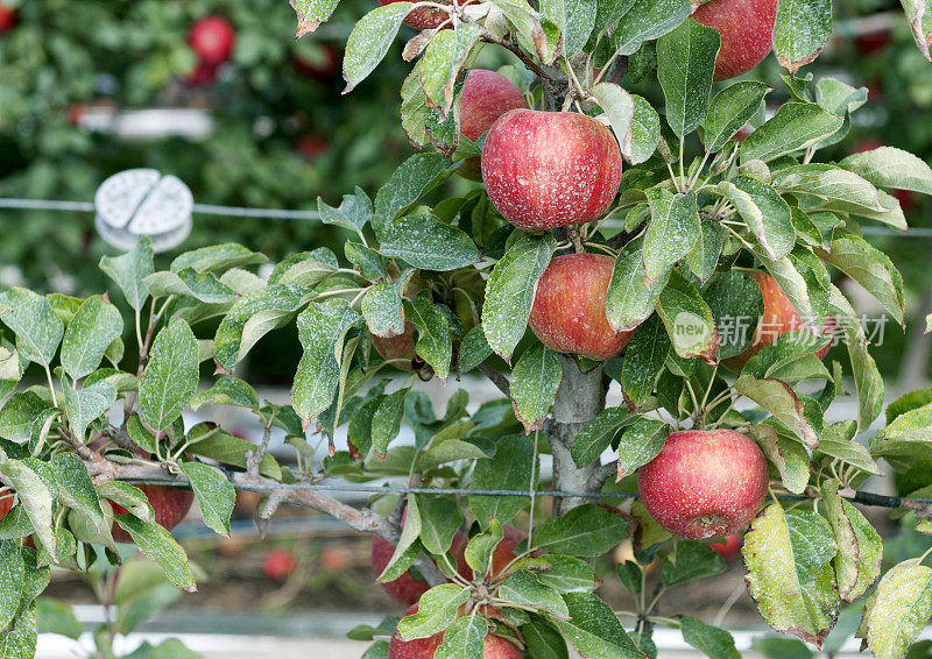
- measured depth of the green leaf at (785,580) (cm): 86.8
- camera range to point (665,479) (cm): 88.0
- point (590,183)–the green leaf at (785,580) distance (cm): 26.4
- distance from camera to the ripe red apple at (550,168) (cm): 80.4
- Distance (the ripe red apple at (550,168), point (25,417)) (cm): 36.7
- true distance point (665,479) to point (193,473) (cm): 28.7
- sensor-to-point (590,183) distance (cm): 81.6
